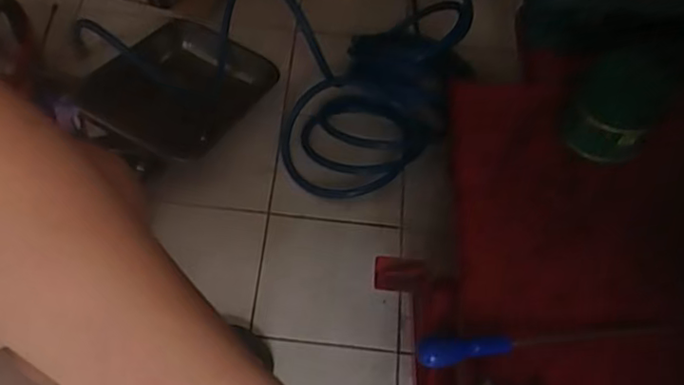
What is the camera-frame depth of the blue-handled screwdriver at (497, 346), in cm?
62.1
